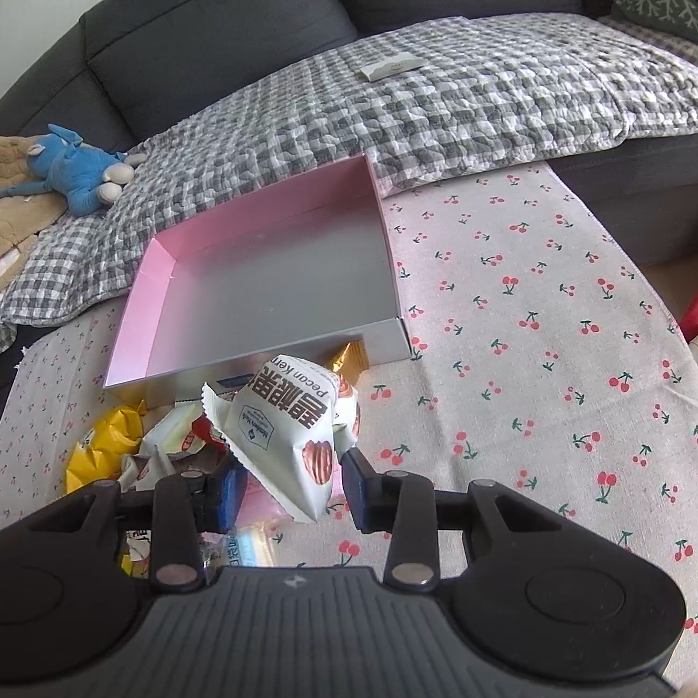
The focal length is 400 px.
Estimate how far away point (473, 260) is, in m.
0.28
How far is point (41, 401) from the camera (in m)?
0.46
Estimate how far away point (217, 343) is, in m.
0.34
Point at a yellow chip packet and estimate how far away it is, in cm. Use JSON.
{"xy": [116, 435], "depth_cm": 29.9}
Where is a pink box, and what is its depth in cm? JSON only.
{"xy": [286, 267], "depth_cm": 35.7}
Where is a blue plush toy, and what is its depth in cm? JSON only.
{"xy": [92, 177], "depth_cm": 66.5}
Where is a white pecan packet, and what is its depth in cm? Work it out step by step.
Pixel: (280, 425)
Edges: (246, 466), (341, 379)
Span in the image = sqrt((341 - 246)^2 + (466 - 379)^2) = 129 px
Physical span ≈ 4.1 cm
Depth = focal length * physical span / span in the image = 400 * 4.1 / 129 = 12.7 cm
